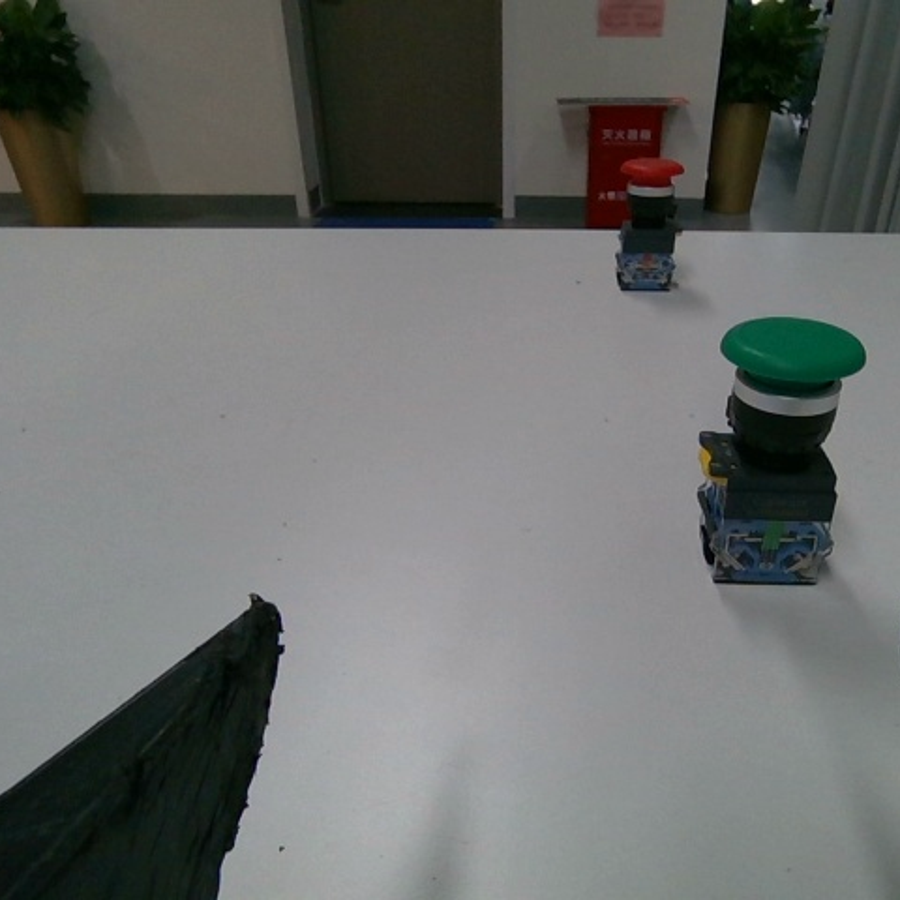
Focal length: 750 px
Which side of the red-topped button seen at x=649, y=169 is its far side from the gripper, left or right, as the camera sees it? right
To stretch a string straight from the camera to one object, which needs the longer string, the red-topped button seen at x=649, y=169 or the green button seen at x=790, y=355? the red-topped button
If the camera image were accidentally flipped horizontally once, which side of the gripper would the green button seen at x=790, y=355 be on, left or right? left
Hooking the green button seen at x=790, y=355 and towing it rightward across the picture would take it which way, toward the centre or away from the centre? away from the centre
